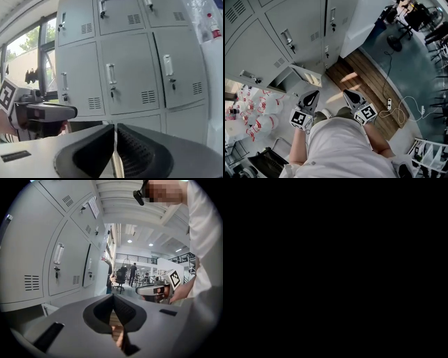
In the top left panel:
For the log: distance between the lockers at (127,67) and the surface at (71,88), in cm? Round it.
Just about 34 cm.
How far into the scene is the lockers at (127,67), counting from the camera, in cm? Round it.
Somewhere near 48 cm.
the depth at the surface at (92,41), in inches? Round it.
About 20 in from the camera.
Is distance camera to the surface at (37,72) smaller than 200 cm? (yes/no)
yes
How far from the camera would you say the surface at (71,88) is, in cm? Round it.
It's roughly 54 cm from the lens.
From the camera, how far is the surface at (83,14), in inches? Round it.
It's roughly 20 in from the lens.
